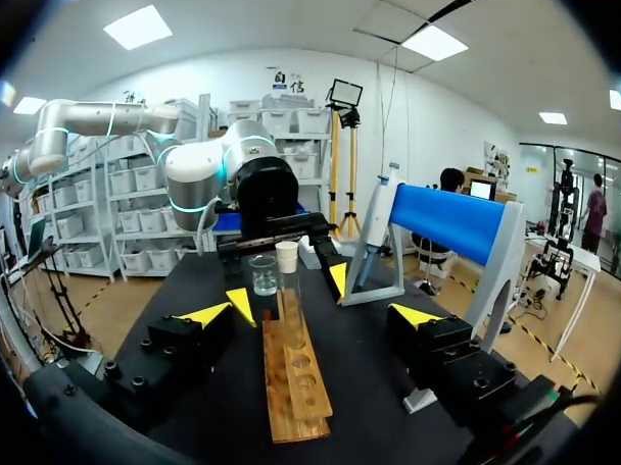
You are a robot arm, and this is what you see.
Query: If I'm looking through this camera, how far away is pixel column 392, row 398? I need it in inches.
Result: That's 8.5 in.
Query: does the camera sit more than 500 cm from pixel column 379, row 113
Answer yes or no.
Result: No
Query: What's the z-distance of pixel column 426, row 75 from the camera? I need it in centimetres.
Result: I'd estimate 221.2 cm.
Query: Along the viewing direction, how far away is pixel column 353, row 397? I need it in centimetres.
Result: 23.0 cm or so.
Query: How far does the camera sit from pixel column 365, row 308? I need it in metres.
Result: That's 0.440 m.
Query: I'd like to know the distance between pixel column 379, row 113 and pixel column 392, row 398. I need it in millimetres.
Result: About 2869 mm.
